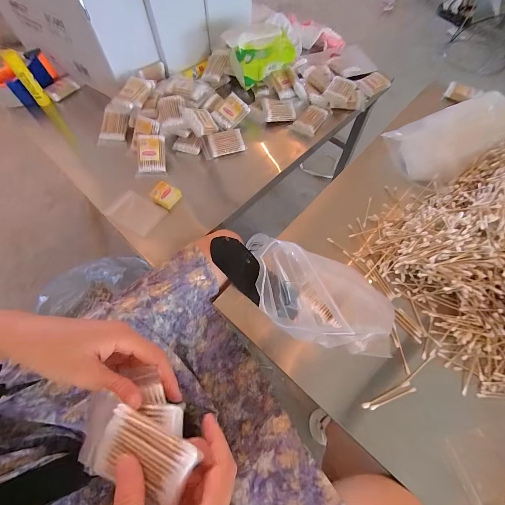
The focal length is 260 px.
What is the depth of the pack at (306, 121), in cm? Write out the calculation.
Endpoints: (320, 107), (299, 134)
True size ≈ 7.9 cm
Size in pixels = √((320 - 299)² + (134 - 107)²) = 34 px
Distance from the camera = focal length · true size / size in pixels = 260 · 7.9 / 34 = 60.4 cm
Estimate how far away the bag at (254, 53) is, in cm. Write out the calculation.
Endpoints: (231, 70), (288, 36)
True size ≈ 15.2 cm
Size in pixels = √((288 - 231)² + (70 - 36)²) = 66 px
Distance from the camera = focal length · true size / size in pixels = 260 · 15.2 / 66 = 59.9 cm
